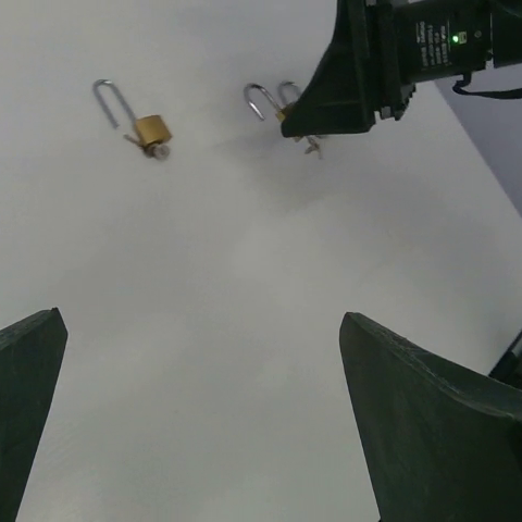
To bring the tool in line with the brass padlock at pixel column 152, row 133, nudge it left.
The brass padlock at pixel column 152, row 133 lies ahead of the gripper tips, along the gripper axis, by twenty-nine centimetres.
